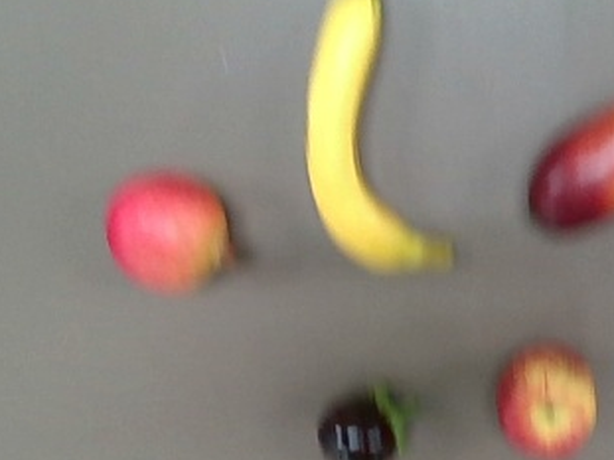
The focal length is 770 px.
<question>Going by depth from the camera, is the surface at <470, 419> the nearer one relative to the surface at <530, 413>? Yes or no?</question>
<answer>No.</answer>
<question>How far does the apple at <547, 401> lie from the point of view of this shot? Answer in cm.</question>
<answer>Approximately 48.2 centimetres.</answer>
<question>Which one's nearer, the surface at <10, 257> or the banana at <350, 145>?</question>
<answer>The banana at <350, 145>.</answer>
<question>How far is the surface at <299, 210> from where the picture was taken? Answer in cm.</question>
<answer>Approximately 55.4 centimetres.</answer>
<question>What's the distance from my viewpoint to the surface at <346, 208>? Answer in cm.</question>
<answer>Approximately 51.2 centimetres.</answer>
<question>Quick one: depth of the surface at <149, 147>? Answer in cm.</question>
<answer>Approximately 56.5 centimetres.</answer>
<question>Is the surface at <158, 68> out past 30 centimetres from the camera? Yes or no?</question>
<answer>Yes.</answer>
